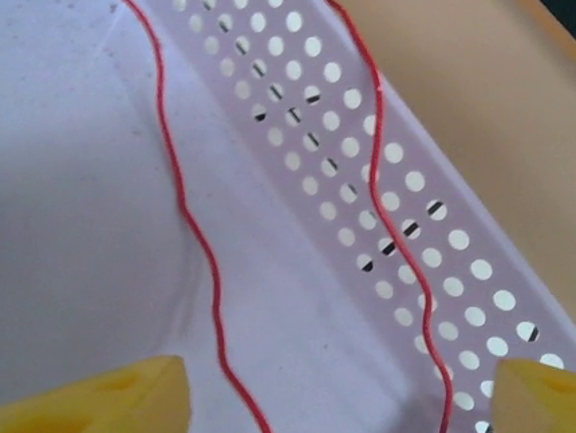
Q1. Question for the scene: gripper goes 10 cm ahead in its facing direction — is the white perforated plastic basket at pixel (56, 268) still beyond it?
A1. No.

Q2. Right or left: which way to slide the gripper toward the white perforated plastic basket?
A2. Left.

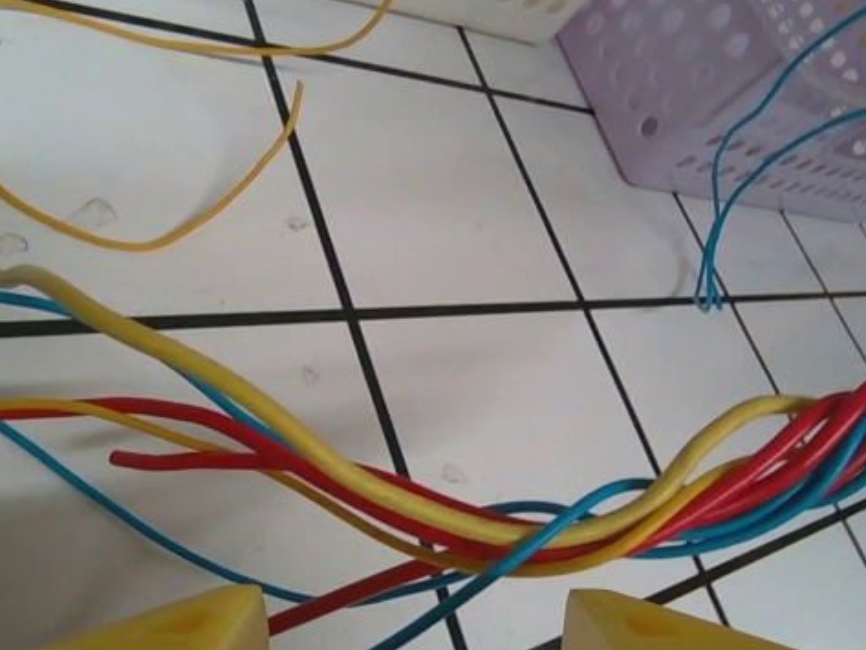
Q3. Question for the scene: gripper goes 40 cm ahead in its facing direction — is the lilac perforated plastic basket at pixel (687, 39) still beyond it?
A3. No.

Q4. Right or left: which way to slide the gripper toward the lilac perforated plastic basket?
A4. Right.

